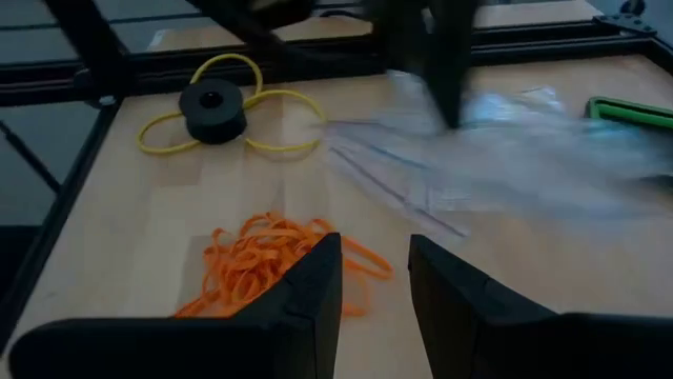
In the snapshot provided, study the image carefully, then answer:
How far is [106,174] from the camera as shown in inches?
13.84

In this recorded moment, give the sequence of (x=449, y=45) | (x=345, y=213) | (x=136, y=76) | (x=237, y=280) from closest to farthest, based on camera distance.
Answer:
(x=449, y=45) → (x=237, y=280) → (x=345, y=213) → (x=136, y=76)

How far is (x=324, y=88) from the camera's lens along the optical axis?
43.8cm

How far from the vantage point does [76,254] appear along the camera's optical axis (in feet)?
0.96

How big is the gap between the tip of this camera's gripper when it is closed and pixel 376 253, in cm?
18.3

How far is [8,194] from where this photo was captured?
0.34 meters

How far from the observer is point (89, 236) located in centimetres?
30.4

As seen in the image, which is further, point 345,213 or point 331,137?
point 331,137

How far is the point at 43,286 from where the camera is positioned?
273mm

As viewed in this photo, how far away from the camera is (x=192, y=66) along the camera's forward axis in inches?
17.93

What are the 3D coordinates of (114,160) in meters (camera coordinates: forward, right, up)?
(0.365, -0.241, 0.033)

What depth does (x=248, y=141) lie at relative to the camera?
374mm

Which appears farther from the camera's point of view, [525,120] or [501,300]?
[525,120]

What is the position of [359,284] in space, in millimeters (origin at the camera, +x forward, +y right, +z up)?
(269, 16, -74)

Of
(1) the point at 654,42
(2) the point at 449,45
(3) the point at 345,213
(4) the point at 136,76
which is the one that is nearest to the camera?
(2) the point at 449,45

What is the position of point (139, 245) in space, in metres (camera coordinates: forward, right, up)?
(0.296, -0.174, -0.048)

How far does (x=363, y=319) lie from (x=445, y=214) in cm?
12.2

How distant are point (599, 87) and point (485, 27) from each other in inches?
6.82

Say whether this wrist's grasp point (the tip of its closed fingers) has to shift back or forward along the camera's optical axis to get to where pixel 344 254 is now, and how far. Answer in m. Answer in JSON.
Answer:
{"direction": "forward", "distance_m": 0.176}

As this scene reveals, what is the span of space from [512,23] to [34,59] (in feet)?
2.24

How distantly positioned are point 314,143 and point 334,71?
13.1 centimetres

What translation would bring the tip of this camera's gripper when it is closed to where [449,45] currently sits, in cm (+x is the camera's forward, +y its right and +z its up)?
(4.3, 3.9, 8.3)

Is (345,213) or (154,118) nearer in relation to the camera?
(345,213)

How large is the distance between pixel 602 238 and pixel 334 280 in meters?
0.31

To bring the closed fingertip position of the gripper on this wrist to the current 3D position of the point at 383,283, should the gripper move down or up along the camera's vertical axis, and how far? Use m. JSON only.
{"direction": "down", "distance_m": 0.055}

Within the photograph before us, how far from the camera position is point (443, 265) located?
78 millimetres

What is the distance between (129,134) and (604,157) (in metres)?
0.52
